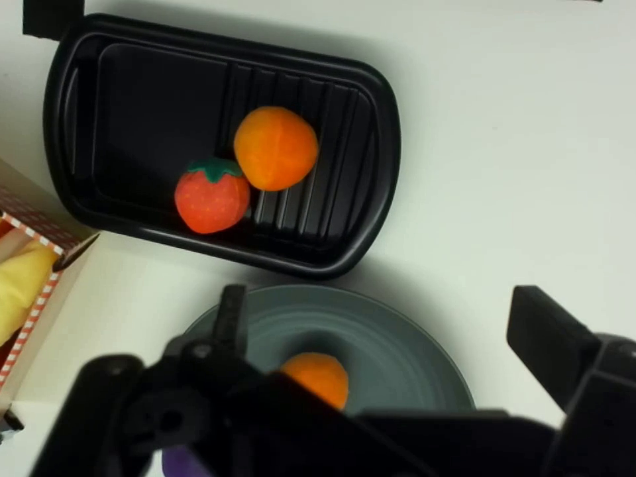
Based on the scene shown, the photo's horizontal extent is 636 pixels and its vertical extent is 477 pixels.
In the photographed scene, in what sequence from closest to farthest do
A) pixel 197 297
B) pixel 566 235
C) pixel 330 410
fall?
pixel 330 410
pixel 566 235
pixel 197 297

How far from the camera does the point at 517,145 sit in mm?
339

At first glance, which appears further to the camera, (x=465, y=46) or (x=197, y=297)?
(x=197, y=297)

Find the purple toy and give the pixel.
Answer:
(179, 462)

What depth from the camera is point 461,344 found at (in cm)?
38.4

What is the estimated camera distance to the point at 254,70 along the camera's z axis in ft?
1.104

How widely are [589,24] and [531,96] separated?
51 millimetres

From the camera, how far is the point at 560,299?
1.198ft

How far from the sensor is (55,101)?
1.100 ft

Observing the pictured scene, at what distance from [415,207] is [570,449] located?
286 mm

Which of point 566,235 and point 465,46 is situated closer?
point 465,46

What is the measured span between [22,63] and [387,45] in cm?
27.6

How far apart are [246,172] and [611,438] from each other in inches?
10.79

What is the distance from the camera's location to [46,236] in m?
0.295

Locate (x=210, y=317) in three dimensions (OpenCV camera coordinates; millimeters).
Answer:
(-82, 60, 363)

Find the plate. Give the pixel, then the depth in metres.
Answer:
(406, 357), 0.374 metres

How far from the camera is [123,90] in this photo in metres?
0.354

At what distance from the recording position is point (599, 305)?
363mm

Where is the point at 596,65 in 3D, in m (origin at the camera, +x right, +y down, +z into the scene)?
(0.174, -0.109, 0.321)
